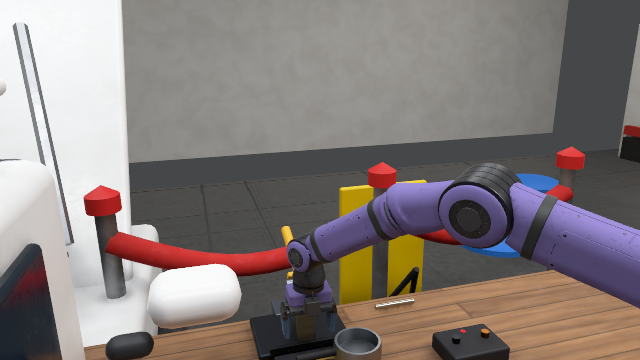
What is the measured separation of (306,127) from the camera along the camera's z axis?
7.182 m

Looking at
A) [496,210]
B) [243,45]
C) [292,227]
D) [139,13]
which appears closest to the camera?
[496,210]

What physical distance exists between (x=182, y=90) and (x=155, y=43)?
0.705 metres

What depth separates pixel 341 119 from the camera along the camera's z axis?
730.5 centimetres

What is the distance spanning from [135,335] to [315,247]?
1.267ft

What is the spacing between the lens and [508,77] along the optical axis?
7939 mm

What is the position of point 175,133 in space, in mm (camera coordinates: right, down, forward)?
(-2080, -669, 6668)

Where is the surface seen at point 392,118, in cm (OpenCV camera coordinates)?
(118.0, -100.1, 754.1)

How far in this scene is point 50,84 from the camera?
1.724 meters

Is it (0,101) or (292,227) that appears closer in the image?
(0,101)

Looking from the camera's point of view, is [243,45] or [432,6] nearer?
[243,45]

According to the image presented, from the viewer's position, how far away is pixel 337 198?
488.6cm

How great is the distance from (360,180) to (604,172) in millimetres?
3058

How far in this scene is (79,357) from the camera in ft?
3.365

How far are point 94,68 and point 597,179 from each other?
5.546m

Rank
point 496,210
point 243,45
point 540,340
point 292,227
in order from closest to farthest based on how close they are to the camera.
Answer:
1. point 496,210
2. point 540,340
3. point 292,227
4. point 243,45

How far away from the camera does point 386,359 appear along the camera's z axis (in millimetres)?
1125

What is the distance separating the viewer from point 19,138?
5.356 feet

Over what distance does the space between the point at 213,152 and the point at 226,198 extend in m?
2.126

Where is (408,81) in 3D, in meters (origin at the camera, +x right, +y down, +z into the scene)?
(1.424, -1.585, 7.452)

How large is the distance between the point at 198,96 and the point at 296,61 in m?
1.521

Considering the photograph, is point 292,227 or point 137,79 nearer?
point 292,227

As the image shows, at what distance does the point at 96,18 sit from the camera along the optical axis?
6.101 feet
